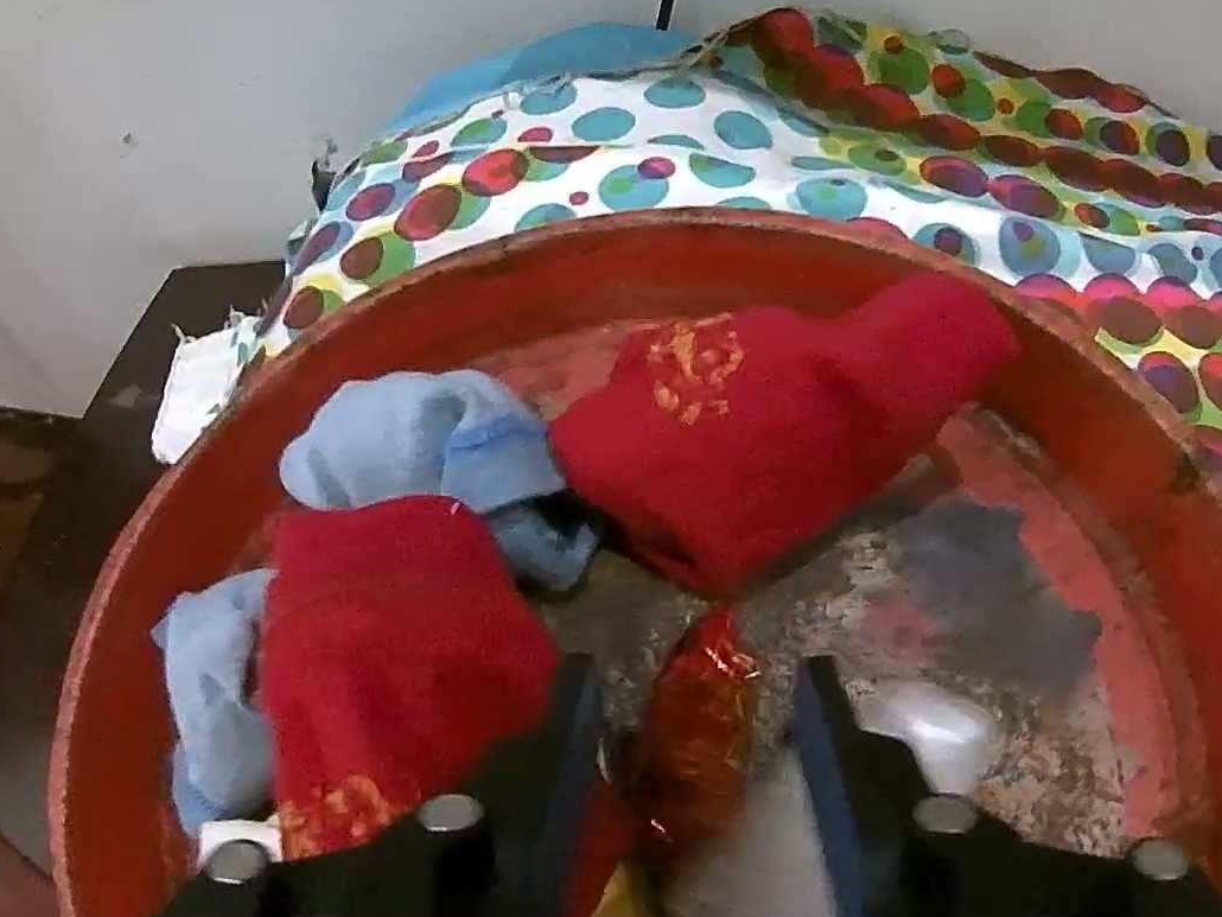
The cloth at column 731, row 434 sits 15.7 cm from the camera.
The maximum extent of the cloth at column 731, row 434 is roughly 9.7 cm.
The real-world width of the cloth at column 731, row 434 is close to 5.4 cm.
